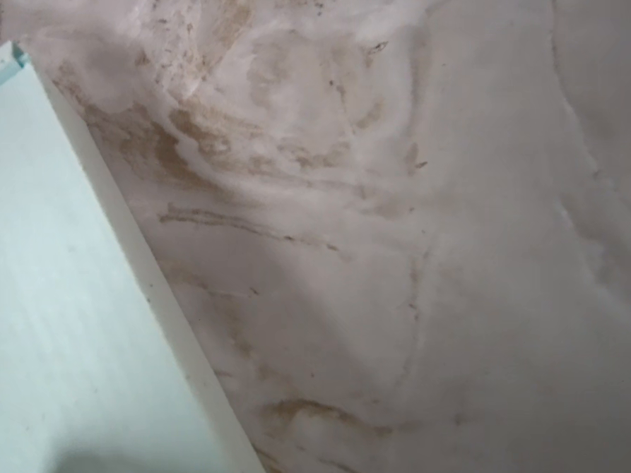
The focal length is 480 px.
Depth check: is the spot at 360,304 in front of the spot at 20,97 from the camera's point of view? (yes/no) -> No
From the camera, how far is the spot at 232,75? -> Approximately 154 millimetres
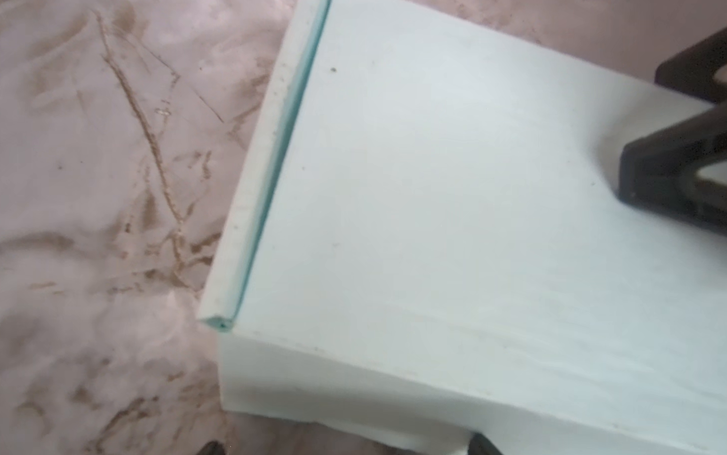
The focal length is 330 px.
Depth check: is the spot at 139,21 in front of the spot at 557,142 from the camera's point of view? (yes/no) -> No
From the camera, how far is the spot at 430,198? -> Approximately 93 millimetres
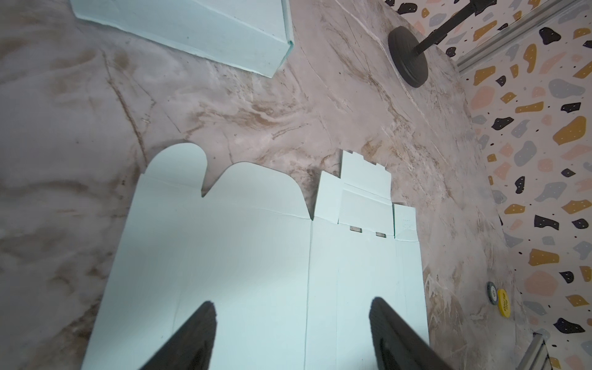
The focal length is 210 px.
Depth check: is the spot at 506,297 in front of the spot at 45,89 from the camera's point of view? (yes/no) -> No
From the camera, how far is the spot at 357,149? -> Approximately 275 millimetres
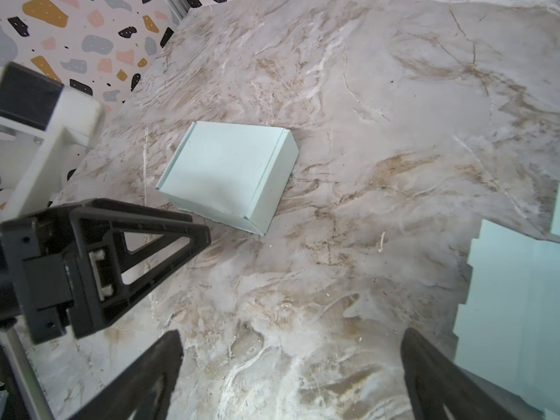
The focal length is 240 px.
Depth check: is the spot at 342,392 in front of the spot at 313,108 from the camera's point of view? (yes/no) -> Yes
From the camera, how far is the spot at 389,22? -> Approximately 306 millimetres
